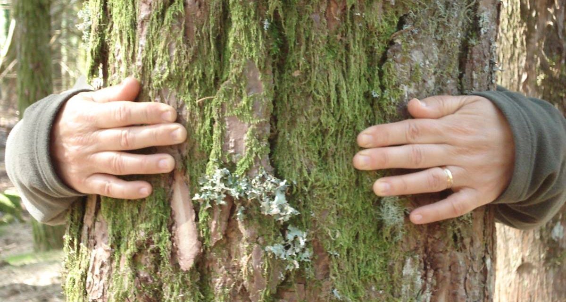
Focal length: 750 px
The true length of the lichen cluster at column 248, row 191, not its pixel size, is 11.0 centimetres.
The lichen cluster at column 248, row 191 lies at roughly 81.2 centimetres from the camera.
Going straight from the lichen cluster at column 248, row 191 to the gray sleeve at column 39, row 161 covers 24.3 centimetres.
